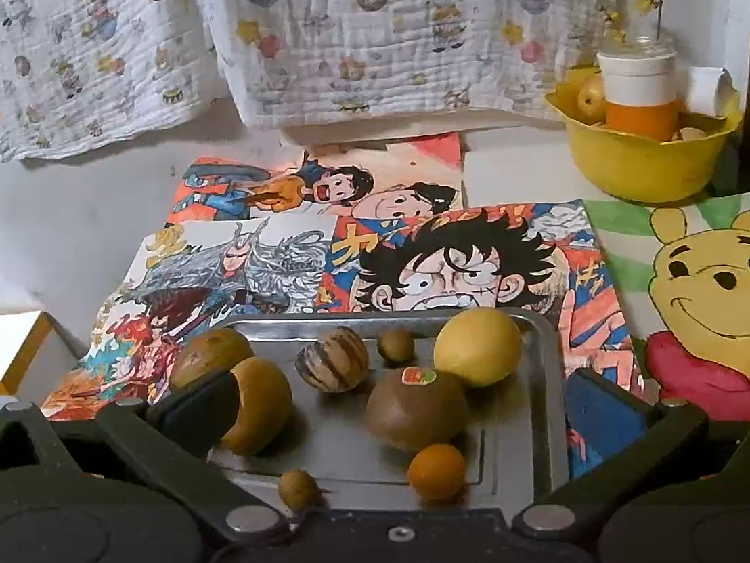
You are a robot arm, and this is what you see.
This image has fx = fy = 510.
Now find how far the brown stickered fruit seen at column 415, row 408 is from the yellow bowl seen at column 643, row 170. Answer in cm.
Around 31.8 centimetres
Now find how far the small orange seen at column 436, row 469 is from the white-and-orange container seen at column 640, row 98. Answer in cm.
Around 38.6 centimetres
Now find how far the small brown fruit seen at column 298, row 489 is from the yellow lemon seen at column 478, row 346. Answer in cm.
Around 15.1 centimetres
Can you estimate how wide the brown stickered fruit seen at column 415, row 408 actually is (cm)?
Around 6.6 centimetres
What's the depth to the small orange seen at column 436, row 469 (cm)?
Around 28.0 centimetres
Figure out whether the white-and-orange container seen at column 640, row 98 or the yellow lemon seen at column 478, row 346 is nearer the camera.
The yellow lemon
